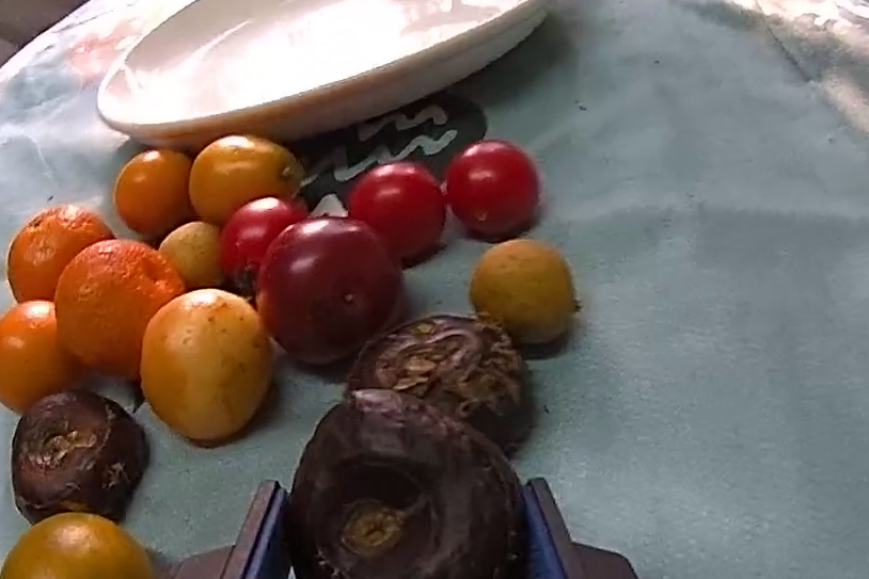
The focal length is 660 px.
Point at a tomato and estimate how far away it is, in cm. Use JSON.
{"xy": [401, 202], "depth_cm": 18.9}
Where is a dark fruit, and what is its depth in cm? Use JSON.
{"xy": [407, 504], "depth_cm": 10.8}
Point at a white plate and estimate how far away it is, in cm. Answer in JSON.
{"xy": [360, 23], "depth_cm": 33.5}
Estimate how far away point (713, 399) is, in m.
0.138
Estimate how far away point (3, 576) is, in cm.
12.3
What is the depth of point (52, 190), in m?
0.316
